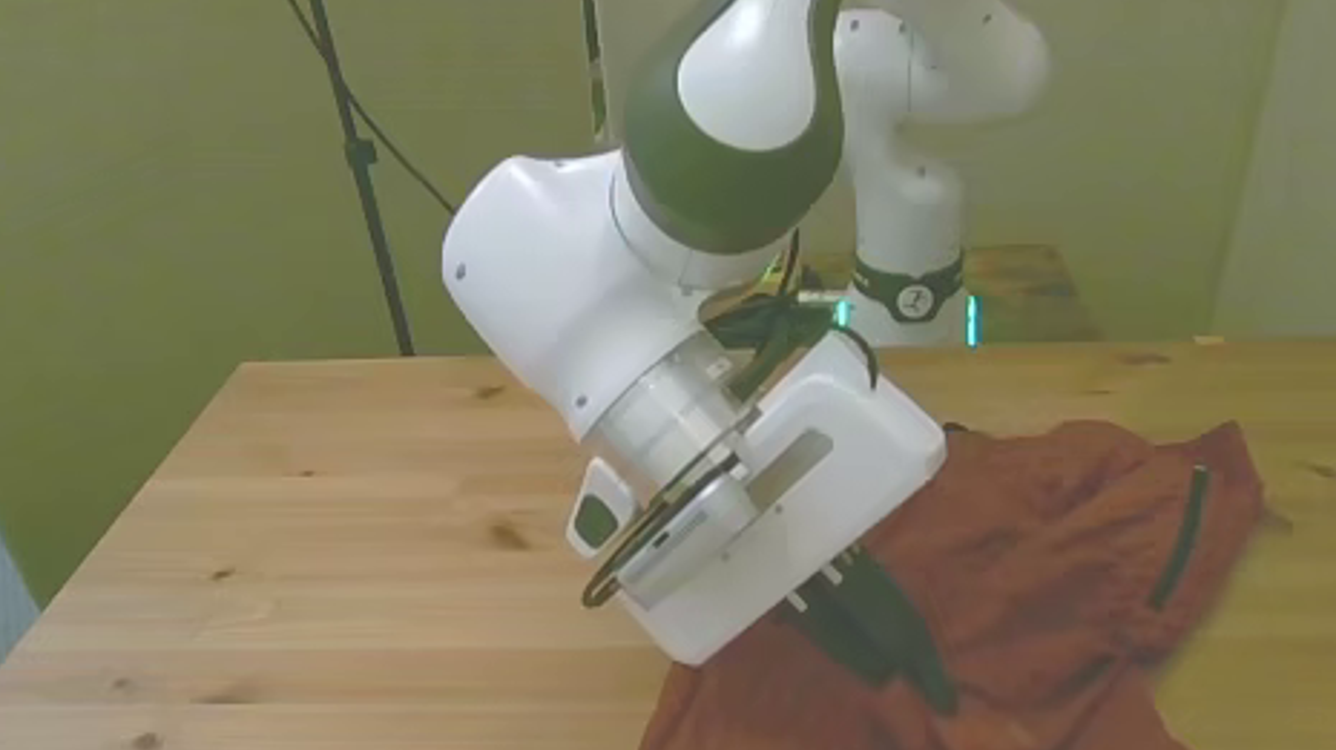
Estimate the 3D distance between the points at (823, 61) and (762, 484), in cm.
19.5
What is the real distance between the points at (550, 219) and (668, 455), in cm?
12.6
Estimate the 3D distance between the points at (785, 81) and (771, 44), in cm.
2.0
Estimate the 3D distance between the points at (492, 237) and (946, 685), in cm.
31.0
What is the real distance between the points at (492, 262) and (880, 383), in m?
0.19
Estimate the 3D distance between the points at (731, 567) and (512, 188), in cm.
21.3
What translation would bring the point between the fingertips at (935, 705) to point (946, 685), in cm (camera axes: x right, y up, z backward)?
0.5, 1.1, 0.4
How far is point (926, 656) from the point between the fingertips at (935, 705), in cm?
2.7
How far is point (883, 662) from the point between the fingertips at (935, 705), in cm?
3.4
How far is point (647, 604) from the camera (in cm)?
60.0
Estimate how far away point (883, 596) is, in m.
0.55
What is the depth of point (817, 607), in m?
0.56
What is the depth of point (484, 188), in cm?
54.0
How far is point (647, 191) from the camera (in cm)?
50.7
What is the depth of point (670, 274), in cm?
56.6
